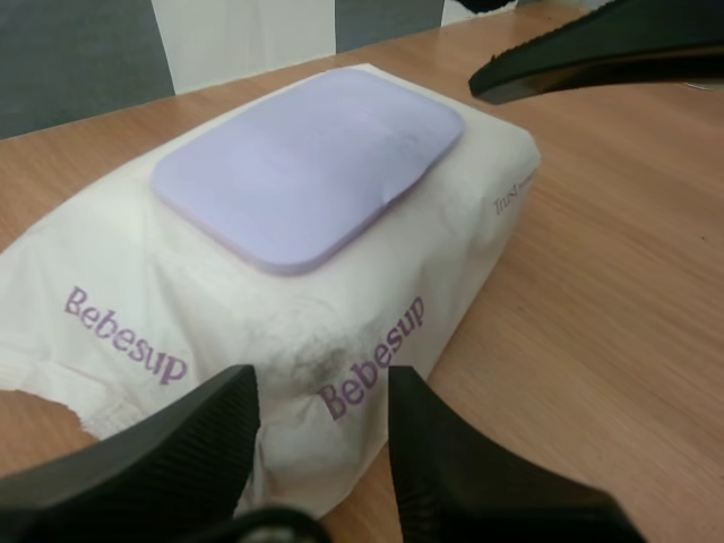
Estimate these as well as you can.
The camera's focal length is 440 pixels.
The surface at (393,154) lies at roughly 15.5 cm from the camera.
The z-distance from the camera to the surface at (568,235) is 25.6 cm.
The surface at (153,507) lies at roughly 6.7 cm from the camera.
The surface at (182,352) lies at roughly 11.6 cm from the camera.
